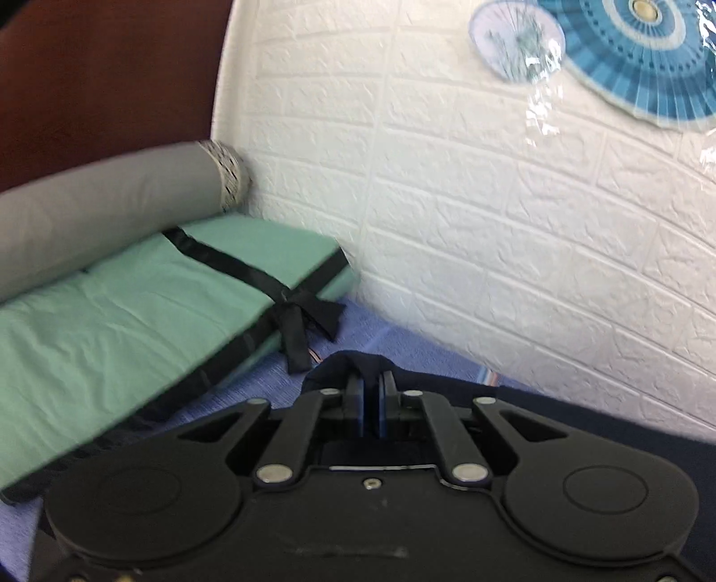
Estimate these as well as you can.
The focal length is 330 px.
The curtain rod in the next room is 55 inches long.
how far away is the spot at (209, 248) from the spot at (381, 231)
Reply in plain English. approx 10.0 in
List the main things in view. black gripper, green cushion with black trim, grey roll, two wall fans, white wall, blue cover, dark cloth, dark red-brown panel
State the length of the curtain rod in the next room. The curtain rod in the next room is 55 inches long.
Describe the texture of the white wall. The wall has a raised brick pattern with a rough, stone-like surface.
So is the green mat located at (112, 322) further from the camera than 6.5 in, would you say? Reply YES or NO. YES
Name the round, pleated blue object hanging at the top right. a decorative folding fan
